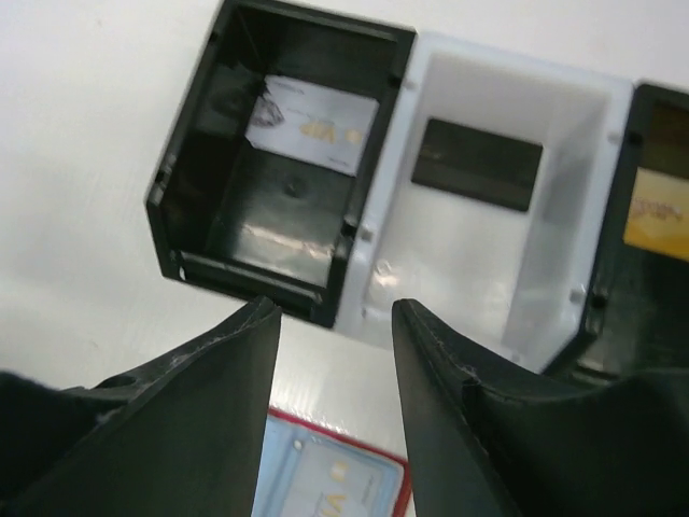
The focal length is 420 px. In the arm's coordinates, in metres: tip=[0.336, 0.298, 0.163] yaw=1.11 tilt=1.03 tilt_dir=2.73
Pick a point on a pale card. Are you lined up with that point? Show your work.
Pale card: pixel (323, 479)
Where the gripper would land if lowered straight down: (351, 314)
Offset right in the image ≈ -0.020 m
Offset up in the image ≈ -0.109 m
Image right, in the arm's axes = (cos(yaw), sin(yaw)) = (cos(1.11), sin(1.11)) = (0.445, 0.896)
Image up, in the arm's axes = (-sin(yaw), cos(yaw)) = (-0.896, 0.445)
Move = offset right * image right + offset up * image up = -0.020 * (0.445, 0.896) + (-0.109) * (-0.896, 0.445) = (0.089, -0.066) m
New position = tip + move = (0.336, 0.298) + (0.089, -0.066) = (0.425, 0.232) m
Distance to move = sqrt(0.089^2 + (-0.066)^2) = 0.111 m
Lined up (within 0.02 m)? 0.111 >= 0.02, so no
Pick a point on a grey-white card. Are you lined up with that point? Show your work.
Grey-white card: pixel (312, 114)
Where the gripper would land if lowered straight down: (351, 314)
Offset right in the image ≈ -0.031 m
Offset up in the image ≈ 0.149 m
Image right, in the arm's axes = (cos(yaw), sin(yaw)) = (cos(1.11), sin(1.11)) = (0.445, 0.896)
Image up, in the arm's axes = (-sin(yaw), cos(yaw)) = (-0.896, 0.445)
Move = offset right * image right + offset up * image up = -0.031 * (0.445, 0.896) + 0.149 * (-0.896, 0.445) = (-0.147, 0.039) m
New position = tip + move = (0.336, 0.298) + (-0.147, 0.039) = (0.189, 0.337) m
Distance to move = sqrt((-0.147)^2 + 0.039^2) = 0.152 m
Lined up (within 0.02 m)? 0.152 >= 0.02, so no
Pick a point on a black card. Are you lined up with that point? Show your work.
Black card: pixel (477, 161)
Where the gripper would land if lowered straight down: (351, 314)
Offset right in the image ≈ 0.089 m
Offset up in the image ≈ 0.112 m
Image right, in the arm's axes = (cos(yaw), sin(yaw)) = (cos(1.11), sin(1.11)) = (0.445, 0.896)
Image up, in the arm's axes = (-sin(yaw), cos(yaw)) = (-0.896, 0.445)
Move = offset right * image right + offset up * image up = 0.089 * (0.445, 0.896) + 0.112 * (-0.896, 0.445) = (-0.061, 0.130) m
New position = tip + move = (0.336, 0.298) + (-0.061, 0.130) = (0.275, 0.428) m
Distance to move = sqrt((-0.061)^2 + 0.130^2) = 0.144 m
Lined up (within 0.02 m)? 0.144 >= 0.02, so no
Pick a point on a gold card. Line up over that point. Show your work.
Gold card: pixel (659, 199)
Where the gripper would land if lowered straight down: (351, 314)
Offset right in the image ≈ 0.213 m
Offset up in the image ≈ 0.081 m
Image right, in the arm's axes = (cos(yaw), sin(yaw)) = (cos(1.11), sin(1.11)) = (0.445, 0.896)
Image up, in the arm's axes = (-sin(yaw), cos(yaw)) = (-0.896, 0.445)
Move = offset right * image right + offset up * image up = 0.213 * (0.445, 0.896) + 0.081 * (-0.896, 0.445) = (0.022, 0.227) m
New position = tip + move = (0.336, 0.298) + (0.022, 0.227) = (0.358, 0.525) m
Distance to move = sqrt(0.022^2 + 0.227^2) = 0.228 m
Lined up to begin with (within 0.02 m)? 0.228 >= 0.02, so no
